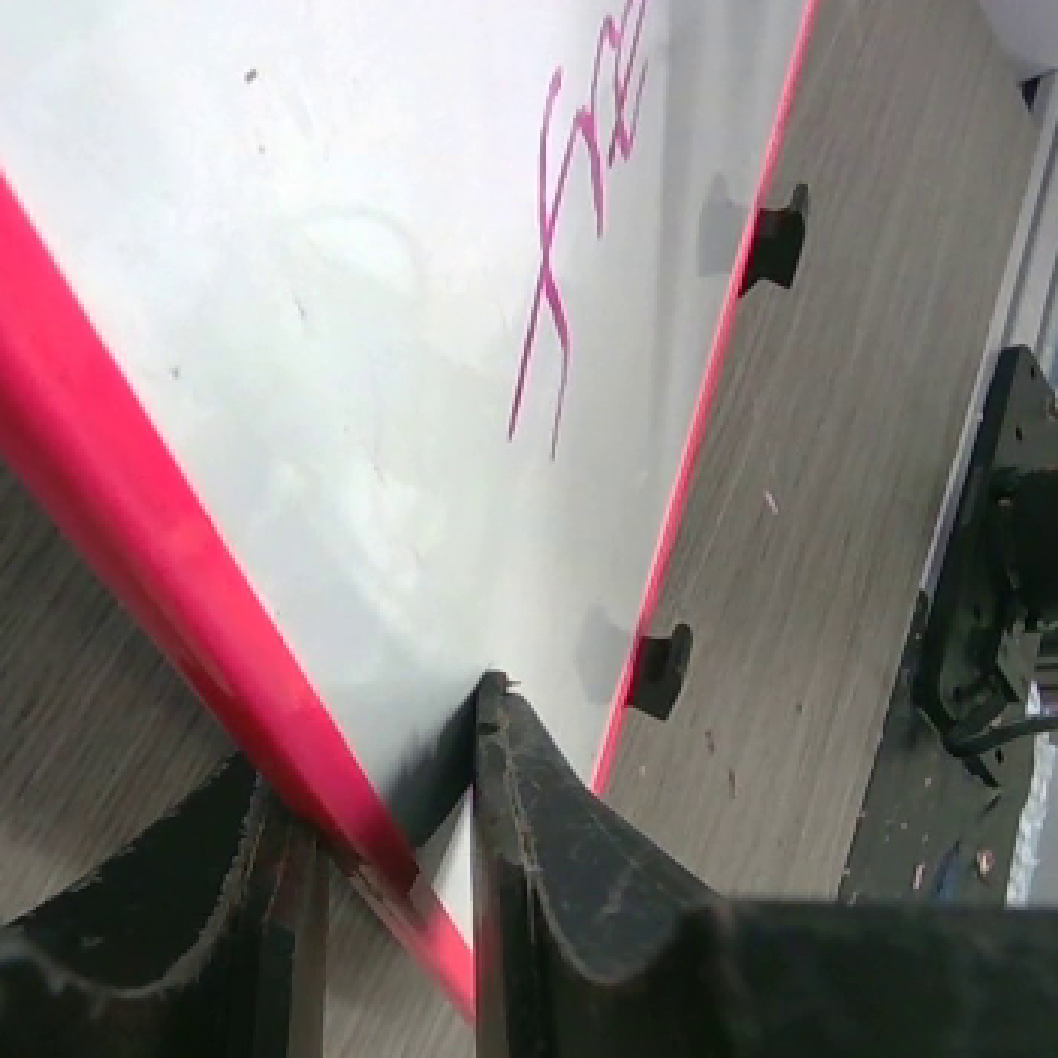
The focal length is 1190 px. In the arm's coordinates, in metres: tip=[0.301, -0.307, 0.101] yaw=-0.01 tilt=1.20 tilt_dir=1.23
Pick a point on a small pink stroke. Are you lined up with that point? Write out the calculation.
Small pink stroke: pixel (619, 34)
Going straight down, the gripper lands at: (82, 744)
Offset right in the picture ~ 0.010 m
Offset up in the picture ~ 0.084 m
Picture right, in the arm's axes = (cos(yaw), sin(yaw)) = (cos(-0.01), sin(-0.01)) = (1.000, -0.010)
Picture up, in the arm's axes = (-sin(yaw), cos(yaw)) = (0.010, 1.000)
Move = offset right * picture right + offset up * picture up = 0.010 * (1.000, -0.010) + 0.084 * (0.010, 1.000) = (0.011, 0.084) m
Goal = tip + move = (0.301, -0.307) + (0.011, 0.084) = (0.312, -0.223) m
Distance to move = sqrt(0.011**2 + 0.084**2) = 0.085 m
Lined up (within 0.02 m)? 0.085 >= 0.02, so no
